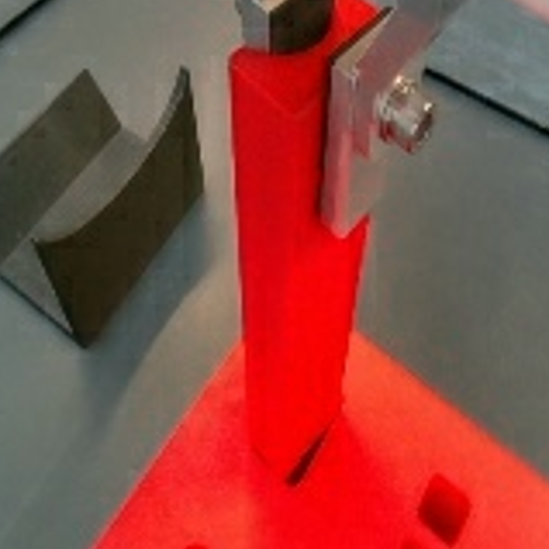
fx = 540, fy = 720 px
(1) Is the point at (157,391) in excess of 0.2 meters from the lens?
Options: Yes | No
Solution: Yes
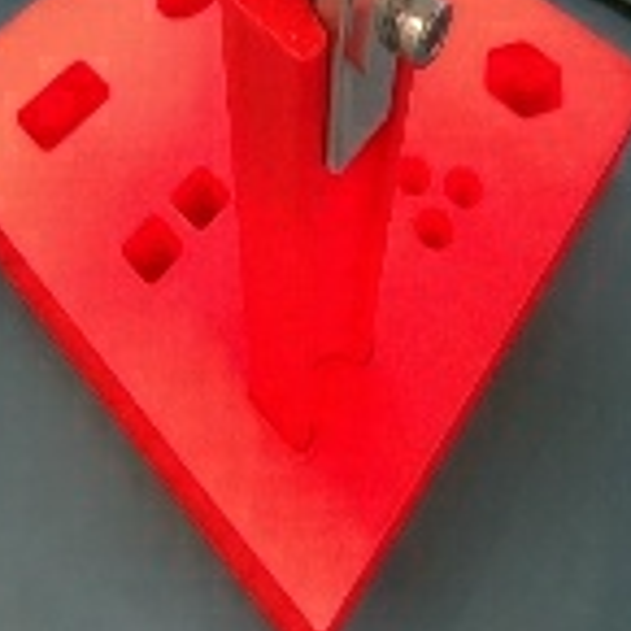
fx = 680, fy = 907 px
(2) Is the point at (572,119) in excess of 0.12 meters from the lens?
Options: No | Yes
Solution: Yes
